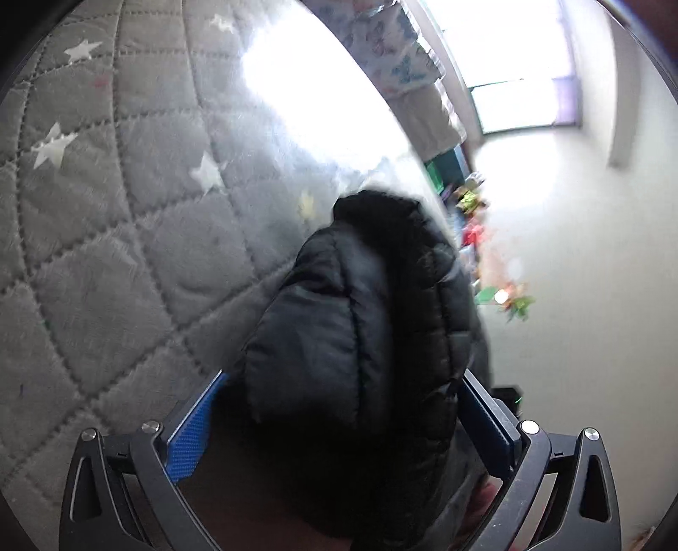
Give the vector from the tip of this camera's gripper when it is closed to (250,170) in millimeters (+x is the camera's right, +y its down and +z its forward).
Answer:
(-71, -132, 48)

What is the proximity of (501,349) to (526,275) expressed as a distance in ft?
2.183

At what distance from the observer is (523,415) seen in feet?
4.750

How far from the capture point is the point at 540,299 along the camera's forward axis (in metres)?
1.656

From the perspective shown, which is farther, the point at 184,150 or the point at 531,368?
the point at 531,368

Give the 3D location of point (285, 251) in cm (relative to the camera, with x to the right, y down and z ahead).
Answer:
(-4.5, -3.4, 20.6)

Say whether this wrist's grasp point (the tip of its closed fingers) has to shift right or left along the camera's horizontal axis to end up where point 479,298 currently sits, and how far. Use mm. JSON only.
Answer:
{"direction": "right", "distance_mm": 1102}

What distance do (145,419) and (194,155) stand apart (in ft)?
0.552

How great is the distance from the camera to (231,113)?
0.160m

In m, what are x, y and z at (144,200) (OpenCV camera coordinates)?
(-0.114, -0.053, 0.111)

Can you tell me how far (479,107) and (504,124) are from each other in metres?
0.424

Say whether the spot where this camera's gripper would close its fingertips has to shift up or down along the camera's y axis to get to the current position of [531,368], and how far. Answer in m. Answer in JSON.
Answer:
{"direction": "down", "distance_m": 0.565}

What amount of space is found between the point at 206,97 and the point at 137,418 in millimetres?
226

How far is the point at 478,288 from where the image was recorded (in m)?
1.976

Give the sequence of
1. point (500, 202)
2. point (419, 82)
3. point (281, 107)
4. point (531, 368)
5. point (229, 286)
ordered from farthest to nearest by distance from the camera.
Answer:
point (500, 202) → point (531, 368) → point (419, 82) → point (281, 107) → point (229, 286)

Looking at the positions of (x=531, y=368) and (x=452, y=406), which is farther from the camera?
(x=531, y=368)

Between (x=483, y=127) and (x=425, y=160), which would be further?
(x=483, y=127)

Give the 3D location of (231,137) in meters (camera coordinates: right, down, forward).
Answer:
(-0.086, -0.122, 0.162)

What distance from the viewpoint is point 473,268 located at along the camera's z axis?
202.7 cm

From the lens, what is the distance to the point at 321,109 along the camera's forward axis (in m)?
0.268

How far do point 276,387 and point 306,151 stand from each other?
0.228 m

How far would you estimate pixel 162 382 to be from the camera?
11.3cm

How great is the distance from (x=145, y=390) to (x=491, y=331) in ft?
7.263

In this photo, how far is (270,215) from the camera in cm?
19.6

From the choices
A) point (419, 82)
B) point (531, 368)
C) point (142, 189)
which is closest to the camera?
point (142, 189)

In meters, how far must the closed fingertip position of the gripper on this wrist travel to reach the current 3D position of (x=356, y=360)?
0.008

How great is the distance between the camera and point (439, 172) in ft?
6.734
